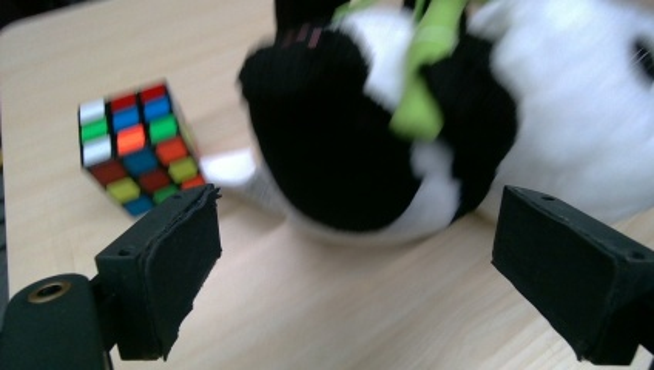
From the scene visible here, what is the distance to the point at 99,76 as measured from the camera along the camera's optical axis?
0.323 meters

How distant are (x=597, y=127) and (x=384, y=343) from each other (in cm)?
14.1

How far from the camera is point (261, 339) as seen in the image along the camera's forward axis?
0.180 meters

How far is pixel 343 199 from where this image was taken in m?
0.142

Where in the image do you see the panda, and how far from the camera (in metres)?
(332,144), 0.127 metres

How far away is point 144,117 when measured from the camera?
7.92 inches

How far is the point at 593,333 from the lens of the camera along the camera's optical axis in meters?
0.067

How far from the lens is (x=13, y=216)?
23.4 cm

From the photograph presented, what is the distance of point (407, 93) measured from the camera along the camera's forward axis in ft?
0.415

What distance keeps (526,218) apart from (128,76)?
14.03 inches

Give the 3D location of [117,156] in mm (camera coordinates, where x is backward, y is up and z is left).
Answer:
(-186, 16, 117)

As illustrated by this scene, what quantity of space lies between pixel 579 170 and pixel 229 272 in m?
0.188

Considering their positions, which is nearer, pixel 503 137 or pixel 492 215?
pixel 503 137

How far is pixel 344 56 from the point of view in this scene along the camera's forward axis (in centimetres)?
11.0

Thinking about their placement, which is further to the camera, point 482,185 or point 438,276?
point 438,276

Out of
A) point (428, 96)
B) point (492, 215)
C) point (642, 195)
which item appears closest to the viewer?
point (428, 96)

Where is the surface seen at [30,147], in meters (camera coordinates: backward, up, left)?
(-0.272, 0.031, 0.243)

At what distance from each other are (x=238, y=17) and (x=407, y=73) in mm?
309
